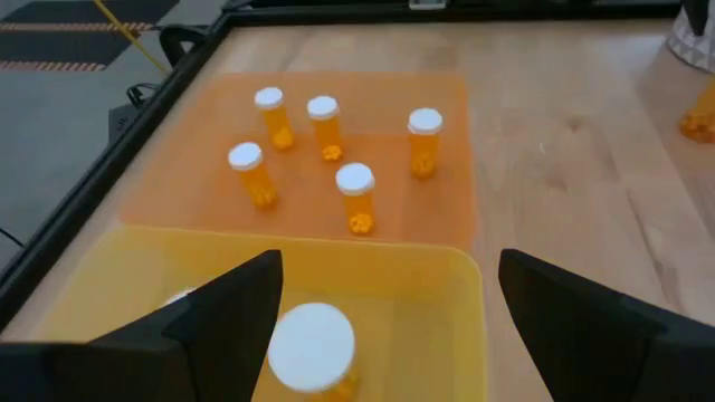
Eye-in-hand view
Of the pair pixel x=303, y=115 and pixel x=49, y=124, the one farther out is pixel x=49, y=124.
Of the pair pixel x=20, y=47 and pixel x=317, y=299, the one farther out is pixel x=20, y=47.
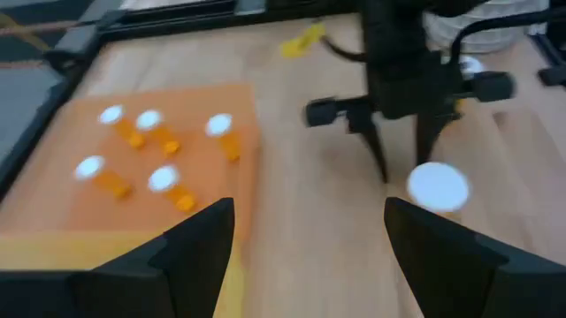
Of the pair pixel x=377, y=284 and pixel x=5, y=222, the one farther out is pixel x=5, y=222.
Of the pair pixel x=531, y=243 and pixel x=451, y=31, the one farther out is pixel x=451, y=31.
